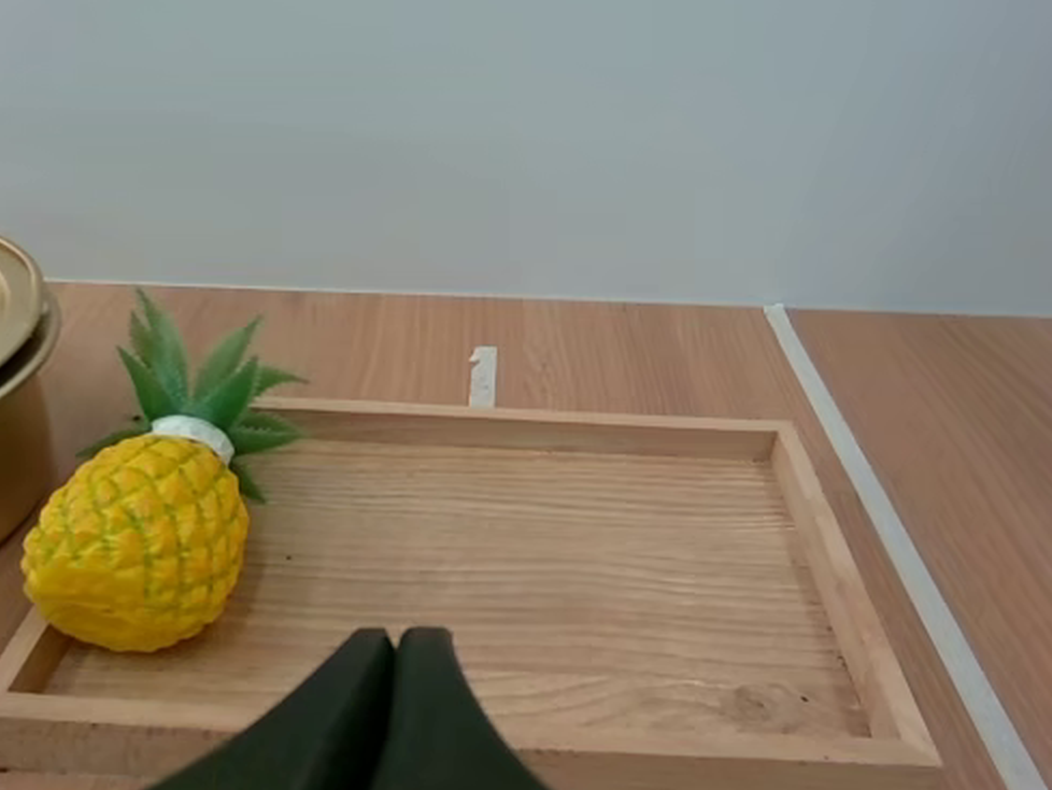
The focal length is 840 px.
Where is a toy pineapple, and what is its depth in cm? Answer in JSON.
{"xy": [132, 565], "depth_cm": 22.4}
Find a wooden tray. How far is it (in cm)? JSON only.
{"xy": [644, 582], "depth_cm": 29.0}
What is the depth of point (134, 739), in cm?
22.5
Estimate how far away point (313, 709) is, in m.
0.087
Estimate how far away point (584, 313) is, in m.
0.471
